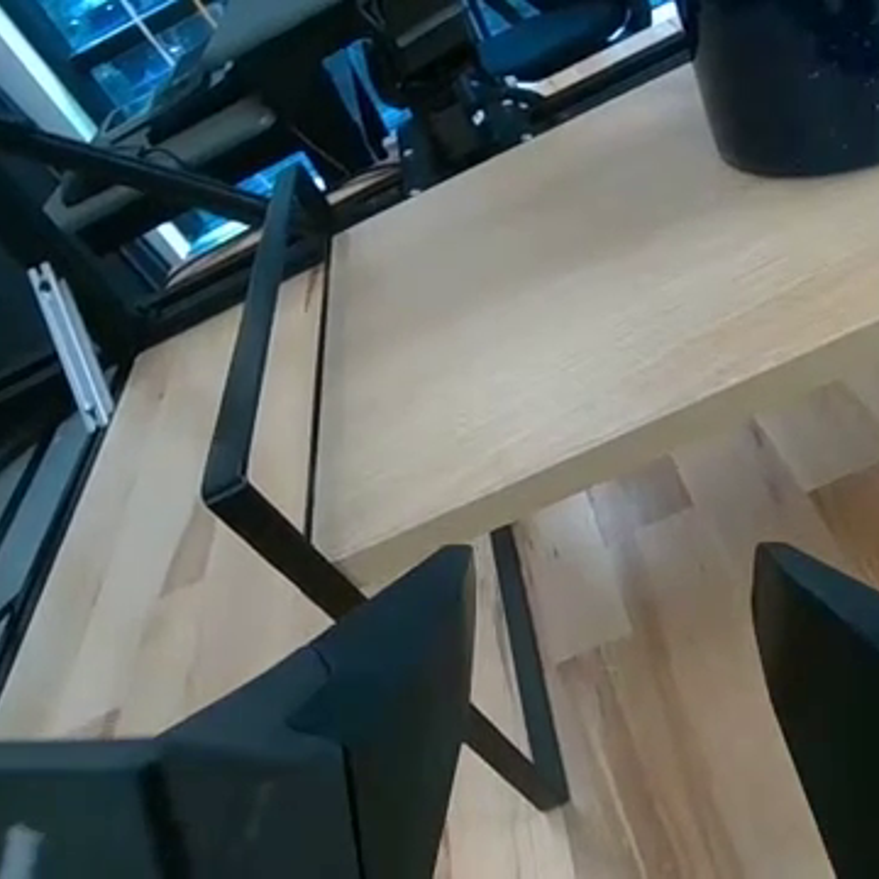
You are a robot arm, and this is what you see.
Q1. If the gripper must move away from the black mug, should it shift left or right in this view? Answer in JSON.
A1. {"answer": "left"}

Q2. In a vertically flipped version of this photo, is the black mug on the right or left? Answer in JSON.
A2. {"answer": "right"}

